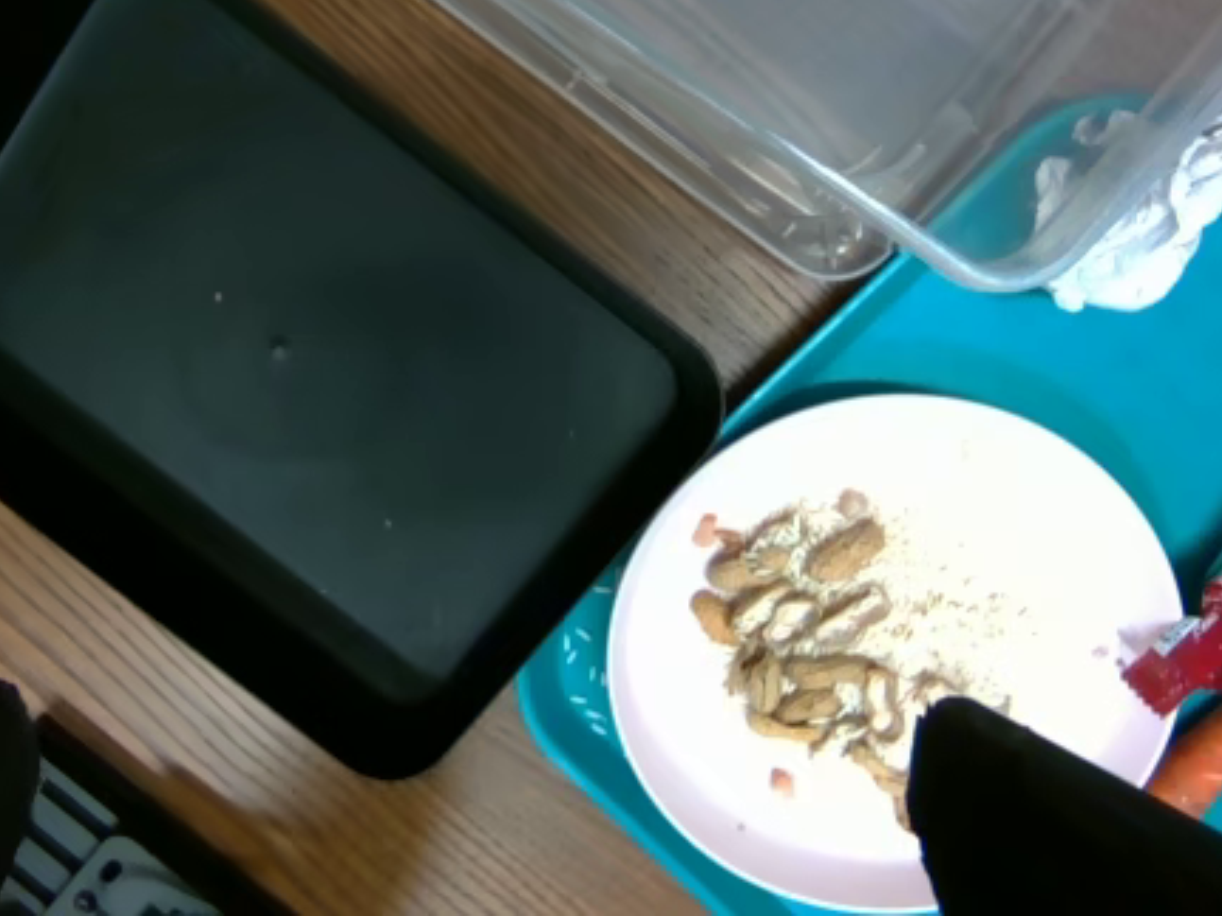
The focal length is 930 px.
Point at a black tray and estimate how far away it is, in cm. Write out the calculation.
Position in the image: (180, 290)
Edge pixels: (75, 554), (408, 126)
Size in the image = √((408 − 75)² + (554 − 126)²) = 542 px
Real size ≈ 19.5 cm
Depth = focal length × real size / size in the image = 930 × 19.5 / 542 = 33.5 cm
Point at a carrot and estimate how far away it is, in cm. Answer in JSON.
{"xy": [1220, 744], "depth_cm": 30.6}
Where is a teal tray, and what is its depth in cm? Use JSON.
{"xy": [1189, 387], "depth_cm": 30.3}
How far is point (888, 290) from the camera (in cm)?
30.3
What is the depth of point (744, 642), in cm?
32.1
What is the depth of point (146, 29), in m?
0.320
